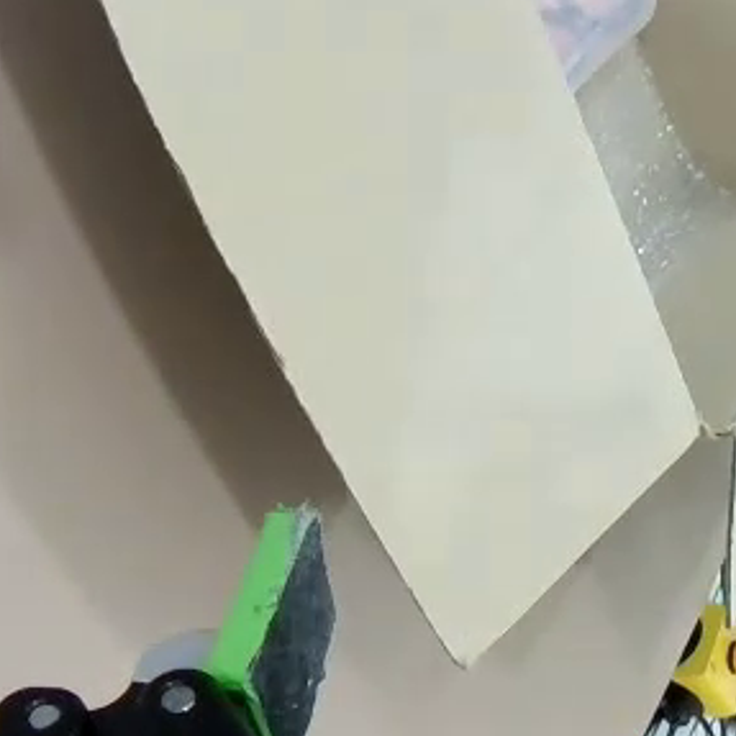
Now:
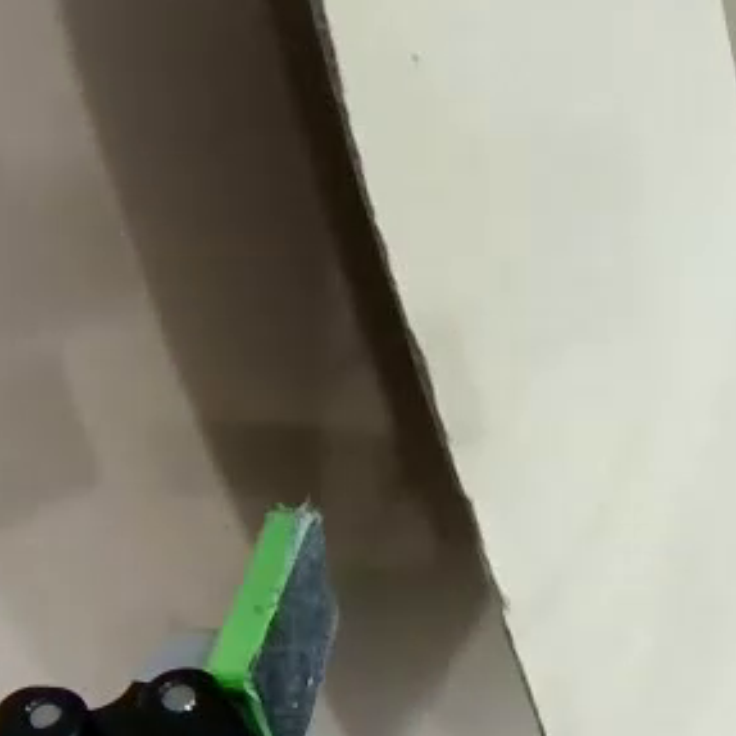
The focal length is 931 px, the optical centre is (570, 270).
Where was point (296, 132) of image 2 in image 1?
hidden
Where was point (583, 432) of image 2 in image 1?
[351, 227]
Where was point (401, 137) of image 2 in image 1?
[152, 18]
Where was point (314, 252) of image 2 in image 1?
hidden
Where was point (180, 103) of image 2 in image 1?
[71, 33]
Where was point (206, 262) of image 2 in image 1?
[100, 144]
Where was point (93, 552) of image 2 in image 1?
[12, 350]
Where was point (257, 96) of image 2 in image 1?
hidden
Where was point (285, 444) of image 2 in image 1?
[178, 278]
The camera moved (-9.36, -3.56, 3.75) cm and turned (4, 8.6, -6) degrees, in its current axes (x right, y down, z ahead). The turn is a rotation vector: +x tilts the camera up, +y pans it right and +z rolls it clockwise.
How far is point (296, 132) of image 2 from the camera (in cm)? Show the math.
Match in image 1: hidden, so can't triangulate
Estimated depth ≈ 22.8 cm
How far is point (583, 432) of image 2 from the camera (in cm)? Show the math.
Match in image 1: (351, 227)
Lens distortion: small
With the camera's turn undone = (351, 227) rotated by (-4, -8.6, 6) degrees = (200, 260)
Disparity in x = 200 − 583 = -383 px
Pixels from centre = 200 − 570 = -370 px
Depth = (focal length × move right − pixels from centre × move ahead) ÷ disparity = (931 × (-9.36) − (-370) × 3.75) ÷ (-383) = (-8714.16 − (-1387.5)) ÷ (-383) = -7326.66 ÷ (-383) = 19.1 cm
